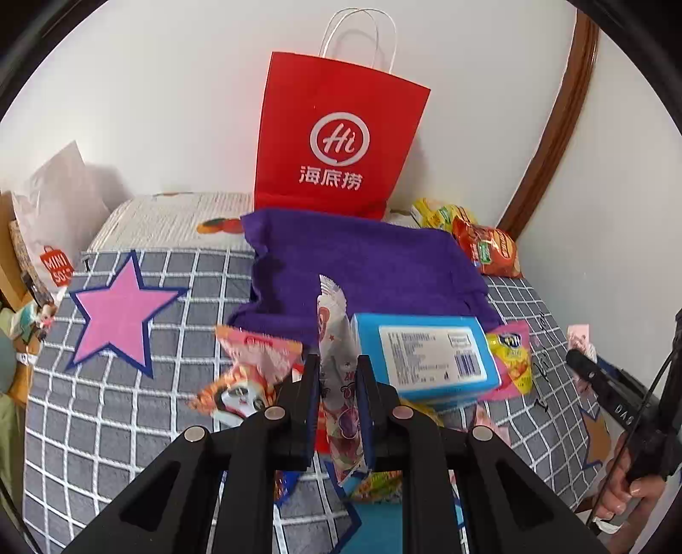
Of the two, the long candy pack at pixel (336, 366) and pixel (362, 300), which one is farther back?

Pixel (362, 300).

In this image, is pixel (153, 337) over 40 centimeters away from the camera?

No.

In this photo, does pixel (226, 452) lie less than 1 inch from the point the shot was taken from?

No.

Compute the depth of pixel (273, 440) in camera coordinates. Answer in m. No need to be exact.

Approximately 0.07 meters.

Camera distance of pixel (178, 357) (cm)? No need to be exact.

Approximately 22 centimeters.

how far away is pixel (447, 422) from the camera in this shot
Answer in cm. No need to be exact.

Approximately 24 centimeters.

